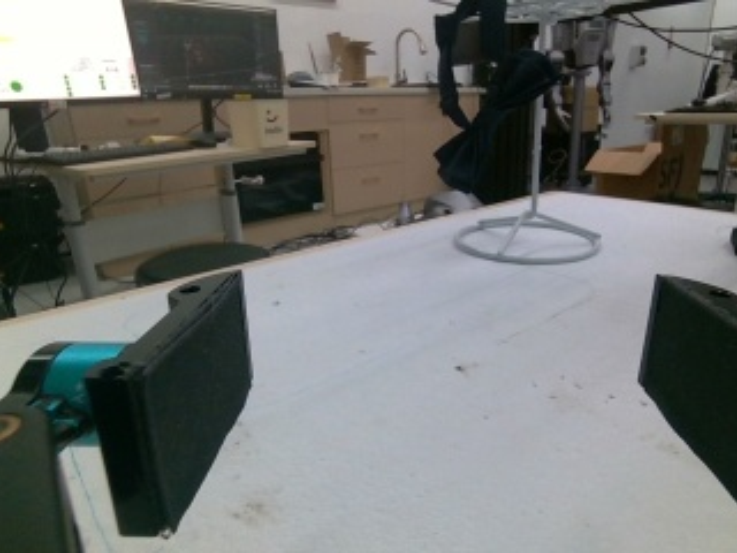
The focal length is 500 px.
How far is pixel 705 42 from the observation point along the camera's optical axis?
10.606 ft

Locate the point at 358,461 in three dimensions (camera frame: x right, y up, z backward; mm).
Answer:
(-4, -74, -199)

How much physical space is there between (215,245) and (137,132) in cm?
131.2

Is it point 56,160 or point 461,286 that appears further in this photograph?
point 56,160

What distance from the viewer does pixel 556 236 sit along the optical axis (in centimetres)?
49.5

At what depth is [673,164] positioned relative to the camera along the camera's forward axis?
2.125 m

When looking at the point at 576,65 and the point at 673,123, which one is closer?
the point at 673,123

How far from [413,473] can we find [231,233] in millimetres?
1966

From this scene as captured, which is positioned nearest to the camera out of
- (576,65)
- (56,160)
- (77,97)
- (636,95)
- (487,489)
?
(487,489)

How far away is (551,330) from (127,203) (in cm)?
237.1

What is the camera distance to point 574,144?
330.9 cm

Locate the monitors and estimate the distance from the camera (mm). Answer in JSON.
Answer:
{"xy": [21, 44], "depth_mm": 1390}

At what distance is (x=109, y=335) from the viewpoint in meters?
0.327

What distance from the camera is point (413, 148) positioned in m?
3.225

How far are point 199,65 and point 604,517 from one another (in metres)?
1.956

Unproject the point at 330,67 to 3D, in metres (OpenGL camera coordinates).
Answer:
(-0.225, 1.257, -3.025)

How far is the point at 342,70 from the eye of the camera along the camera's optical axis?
3001mm

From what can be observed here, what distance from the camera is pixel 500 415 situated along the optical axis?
22.2 centimetres
